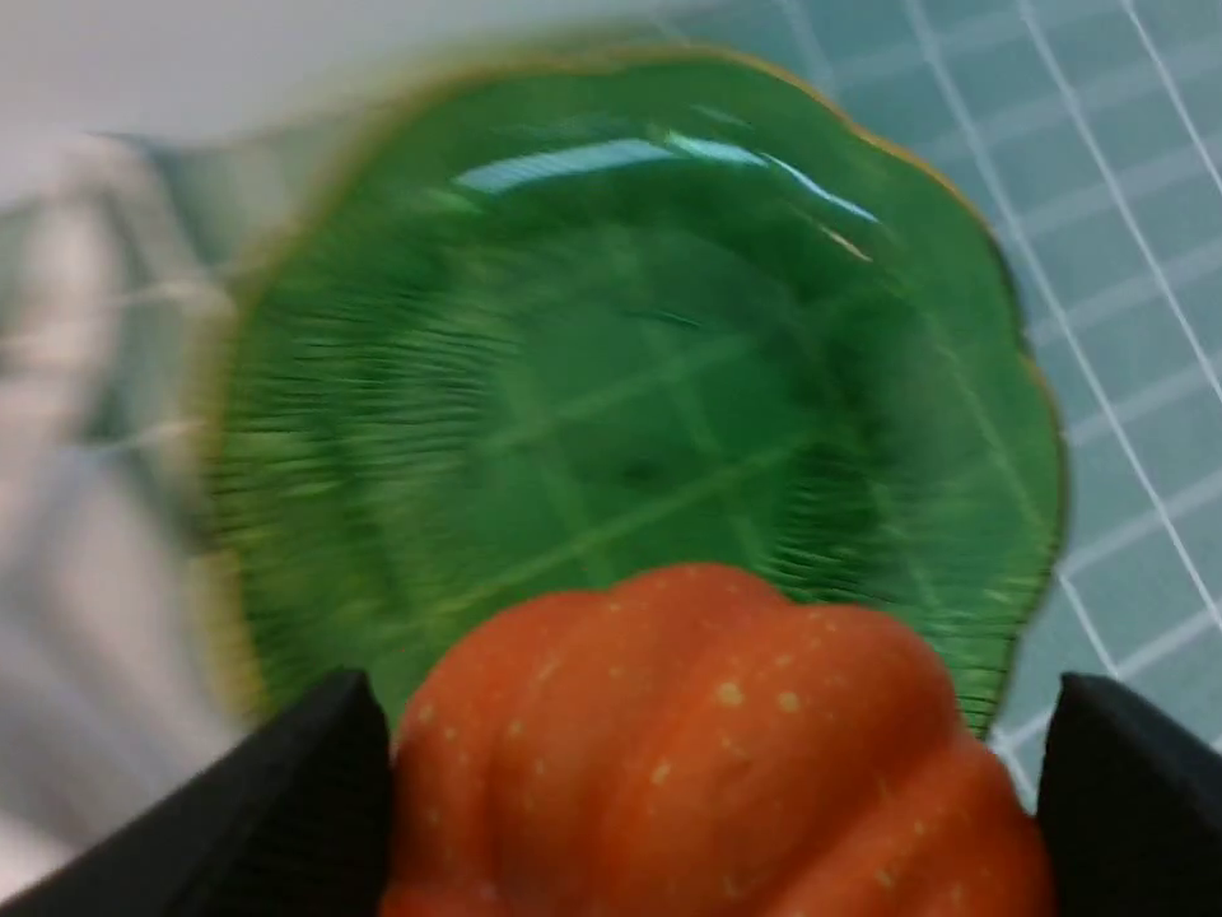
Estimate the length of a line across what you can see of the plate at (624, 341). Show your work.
Actual span ≈ 24.7 cm
Edges: (217, 373), (1047, 396)
Span in pixels = √((1047 - 217)² + (396 - 373)²) = 830 px
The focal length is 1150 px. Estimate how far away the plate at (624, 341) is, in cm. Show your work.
Depth = focal length × actual span / span in pixels = 1150 × 24.7 / 830 = 34.2 cm
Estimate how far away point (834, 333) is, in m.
0.373
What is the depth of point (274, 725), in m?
0.102
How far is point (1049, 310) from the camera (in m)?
0.420
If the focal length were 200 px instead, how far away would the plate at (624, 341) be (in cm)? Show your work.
Depth = focal length × actual span / span in pixels = 200 × 24.7 / 830 = 6.0 cm
